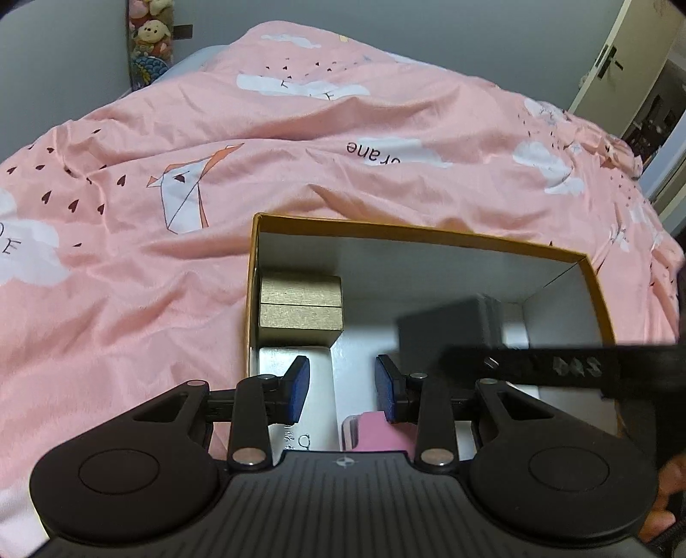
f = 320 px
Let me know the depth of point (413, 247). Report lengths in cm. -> About 22 cm
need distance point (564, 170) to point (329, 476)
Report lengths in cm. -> About 75 cm
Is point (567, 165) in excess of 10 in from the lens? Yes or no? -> Yes
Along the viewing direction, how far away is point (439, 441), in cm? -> About 6 cm
